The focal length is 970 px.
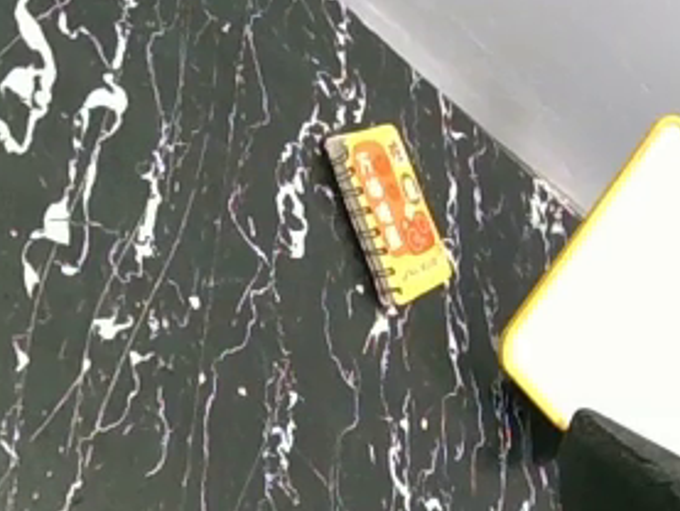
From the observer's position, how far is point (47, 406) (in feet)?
1.21

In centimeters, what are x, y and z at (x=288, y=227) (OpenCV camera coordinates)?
(-2.8, -1.5, 52.3)

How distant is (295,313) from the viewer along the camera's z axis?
0.51 meters

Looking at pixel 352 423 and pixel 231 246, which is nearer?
pixel 231 246

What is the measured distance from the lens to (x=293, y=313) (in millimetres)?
504

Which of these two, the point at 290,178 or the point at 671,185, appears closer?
the point at 290,178

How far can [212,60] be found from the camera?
509 millimetres

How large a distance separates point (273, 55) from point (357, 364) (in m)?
0.18

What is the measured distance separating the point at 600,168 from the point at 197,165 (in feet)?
1.48

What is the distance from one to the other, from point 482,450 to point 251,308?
21.6 cm

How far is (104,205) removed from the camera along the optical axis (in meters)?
0.42

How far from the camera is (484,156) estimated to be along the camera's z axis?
2.419 ft

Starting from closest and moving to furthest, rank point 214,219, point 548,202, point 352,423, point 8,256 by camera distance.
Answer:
point 8,256
point 214,219
point 352,423
point 548,202

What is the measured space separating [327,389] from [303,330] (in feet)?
0.11

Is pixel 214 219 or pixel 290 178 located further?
pixel 290 178

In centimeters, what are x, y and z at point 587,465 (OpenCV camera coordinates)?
(3.4, 2.9, 13.4)

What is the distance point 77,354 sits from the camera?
1.265 feet

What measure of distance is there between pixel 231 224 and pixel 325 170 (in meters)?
0.10

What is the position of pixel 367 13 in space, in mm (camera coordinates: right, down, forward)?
(17, -161, 653)

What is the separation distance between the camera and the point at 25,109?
400mm

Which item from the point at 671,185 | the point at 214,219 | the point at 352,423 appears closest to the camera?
the point at 214,219

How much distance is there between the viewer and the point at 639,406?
2.266 feet

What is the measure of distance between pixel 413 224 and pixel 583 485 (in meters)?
0.47
